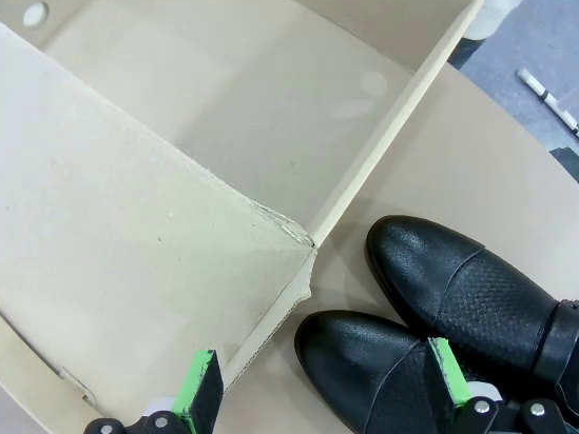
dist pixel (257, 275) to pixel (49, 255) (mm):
137
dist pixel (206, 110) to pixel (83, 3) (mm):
191
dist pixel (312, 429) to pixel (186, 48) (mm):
333
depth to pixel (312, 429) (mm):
255
